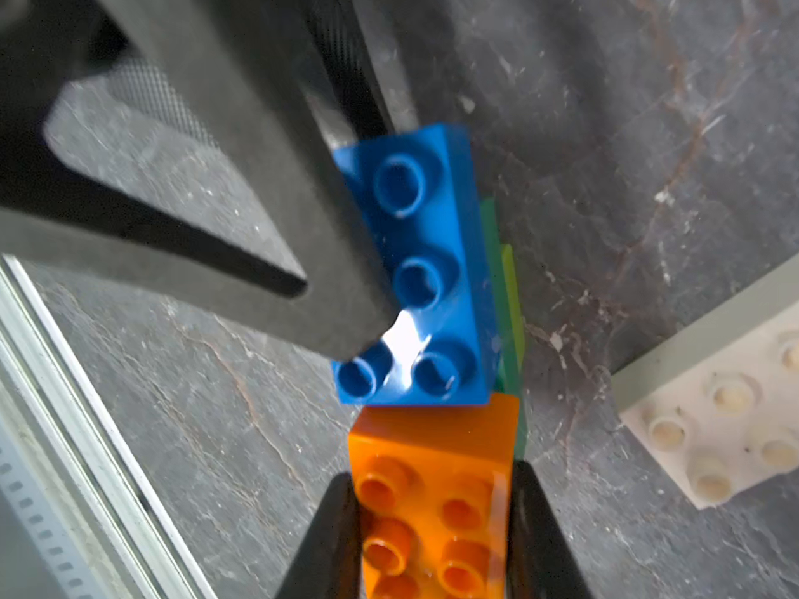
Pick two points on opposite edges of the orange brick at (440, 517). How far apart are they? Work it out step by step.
Actual size ≈ 2.8 cm
Edges: (365, 512), (507, 523)
Apparent size = √((507 − 365)² + (523 − 512)²) = 142 px
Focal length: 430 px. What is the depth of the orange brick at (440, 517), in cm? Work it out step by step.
Depth = focal length × actual size / apparent size = 430 × 2.8 / 142 = 8.5 cm
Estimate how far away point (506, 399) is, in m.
0.091
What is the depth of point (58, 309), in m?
0.203
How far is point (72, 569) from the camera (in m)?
0.254
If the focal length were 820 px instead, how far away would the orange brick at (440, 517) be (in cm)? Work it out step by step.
Depth = focal length × actual size / apparent size = 820 × 2.8 / 142 = 16.2 cm
